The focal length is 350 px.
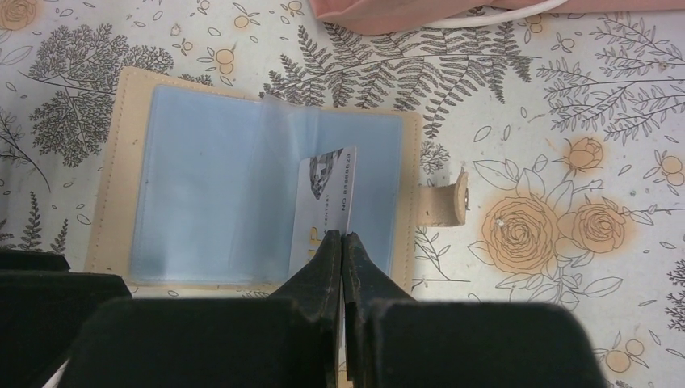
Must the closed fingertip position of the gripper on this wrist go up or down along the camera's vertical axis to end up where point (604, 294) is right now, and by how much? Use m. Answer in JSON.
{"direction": "down", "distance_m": 0.031}

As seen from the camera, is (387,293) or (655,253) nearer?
(387,293)

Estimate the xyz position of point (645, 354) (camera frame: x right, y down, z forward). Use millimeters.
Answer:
(150, 78, 173)

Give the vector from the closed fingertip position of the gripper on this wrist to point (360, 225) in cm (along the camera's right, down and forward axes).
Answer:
(0.9, -0.4, 3.4)

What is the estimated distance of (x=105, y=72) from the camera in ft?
0.689

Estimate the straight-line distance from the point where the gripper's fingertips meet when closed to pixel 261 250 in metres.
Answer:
0.050

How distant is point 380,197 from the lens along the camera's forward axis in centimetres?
18.4

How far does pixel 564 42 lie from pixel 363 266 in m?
0.186

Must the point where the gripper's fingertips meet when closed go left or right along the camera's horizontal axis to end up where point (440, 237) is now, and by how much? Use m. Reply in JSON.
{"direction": "right", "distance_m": 0.051}

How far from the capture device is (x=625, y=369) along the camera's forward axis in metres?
0.172

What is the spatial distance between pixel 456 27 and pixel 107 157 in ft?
0.635

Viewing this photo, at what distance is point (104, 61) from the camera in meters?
0.211

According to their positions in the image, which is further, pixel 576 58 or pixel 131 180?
pixel 576 58

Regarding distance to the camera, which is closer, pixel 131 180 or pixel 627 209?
pixel 131 180

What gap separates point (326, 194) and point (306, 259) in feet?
0.108

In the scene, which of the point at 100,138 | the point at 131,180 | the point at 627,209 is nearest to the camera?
the point at 131,180

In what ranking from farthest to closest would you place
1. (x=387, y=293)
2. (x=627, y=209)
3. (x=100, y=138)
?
(x=100, y=138), (x=627, y=209), (x=387, y=293)

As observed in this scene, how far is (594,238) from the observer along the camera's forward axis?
181 mm

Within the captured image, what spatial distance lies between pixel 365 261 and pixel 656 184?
0.178 metres

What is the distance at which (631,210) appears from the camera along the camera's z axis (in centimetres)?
18.2

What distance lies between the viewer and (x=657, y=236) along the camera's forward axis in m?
0.180

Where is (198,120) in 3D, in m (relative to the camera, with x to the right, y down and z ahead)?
(-0.073, -0.039, 0.173)

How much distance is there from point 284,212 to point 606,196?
0.170 metres

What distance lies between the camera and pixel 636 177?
0.604 feet

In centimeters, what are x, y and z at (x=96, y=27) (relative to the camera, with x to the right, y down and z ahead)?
(-15.5, -10.6, 21.4)

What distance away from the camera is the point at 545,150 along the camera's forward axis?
189mm

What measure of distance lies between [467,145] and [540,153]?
0.130ft
